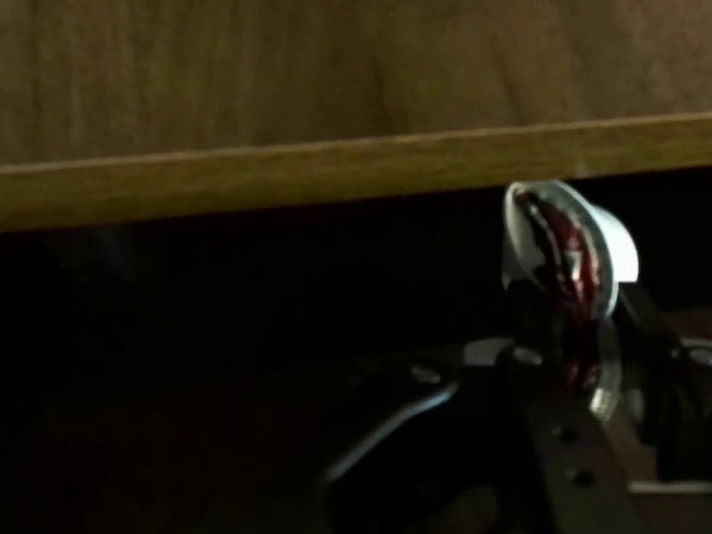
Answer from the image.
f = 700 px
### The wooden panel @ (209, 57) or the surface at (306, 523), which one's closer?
The surface at (306, 523)

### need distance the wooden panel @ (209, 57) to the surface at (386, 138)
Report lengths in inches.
Roughly 1.3 inches

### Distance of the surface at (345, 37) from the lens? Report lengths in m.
Roughly 0.124 metres

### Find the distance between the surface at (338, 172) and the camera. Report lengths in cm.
Roughly 12.2 centimetres

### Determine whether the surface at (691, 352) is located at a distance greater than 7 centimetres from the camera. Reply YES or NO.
YES

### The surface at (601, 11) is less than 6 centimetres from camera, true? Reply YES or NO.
NO

